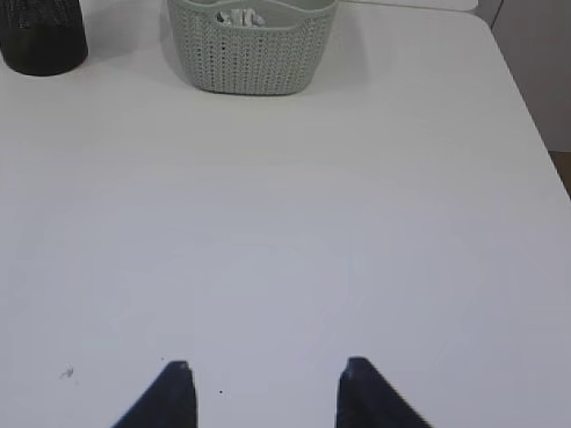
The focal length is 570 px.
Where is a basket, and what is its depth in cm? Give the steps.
Position in the image: (272, 58)
Edges: (176, 47), (324, 47)
Apparent span = 324 − 176 = 148 px
Actual span ≈ 13.3 cm
Depth = focal length × actual span ÷ apparent span = 570 × 13.3 ÷ 148 = 51.2 cm
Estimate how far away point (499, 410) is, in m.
0.36
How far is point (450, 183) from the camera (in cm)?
49.2
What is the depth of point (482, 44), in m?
0.64
